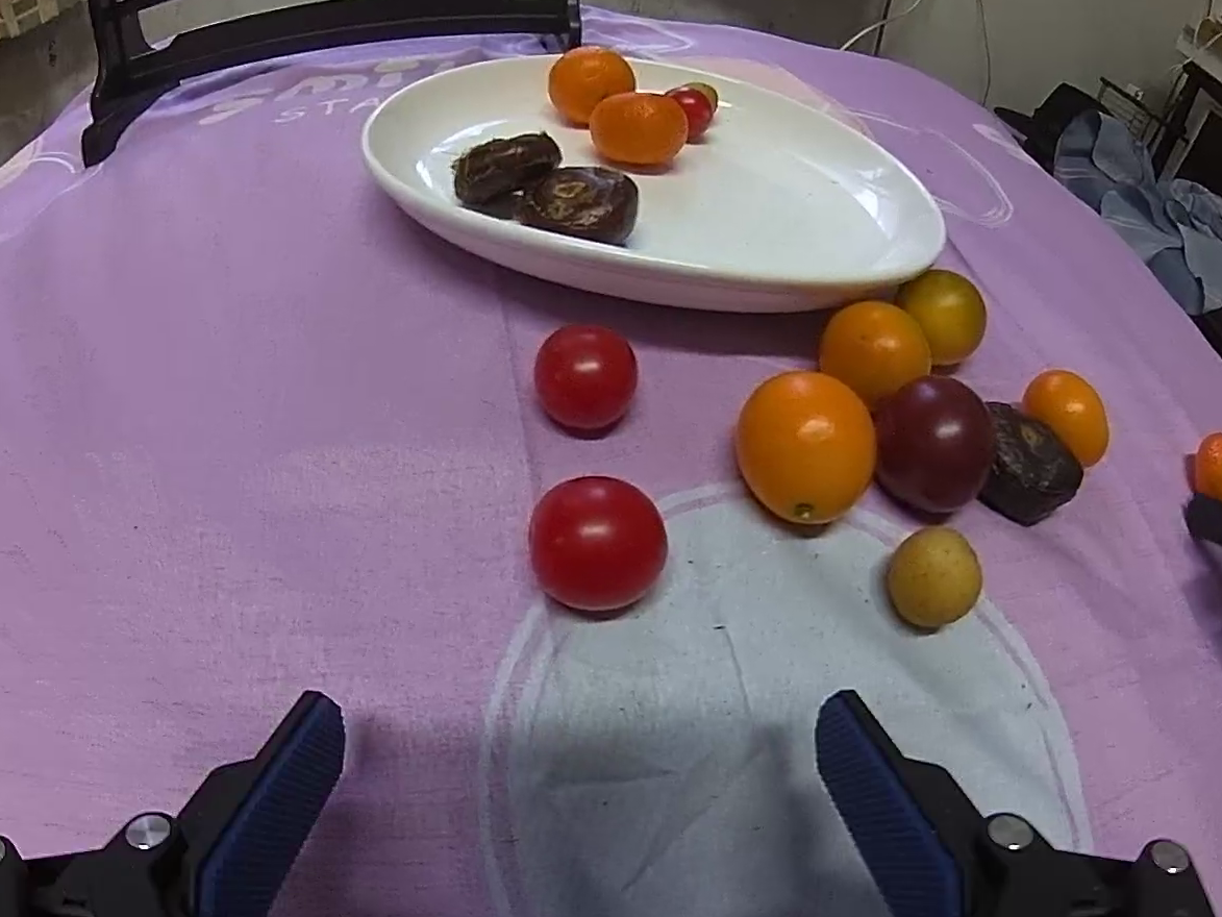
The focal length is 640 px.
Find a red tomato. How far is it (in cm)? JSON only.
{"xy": [596, 531], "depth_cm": 13.2}
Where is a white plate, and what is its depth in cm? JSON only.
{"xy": [787, 212], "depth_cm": 25.7}
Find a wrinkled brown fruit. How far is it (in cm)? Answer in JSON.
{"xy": [584, 202], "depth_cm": 19.6}
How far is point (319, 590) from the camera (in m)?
0.143
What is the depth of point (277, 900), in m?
0.104
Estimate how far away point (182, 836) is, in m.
0.067
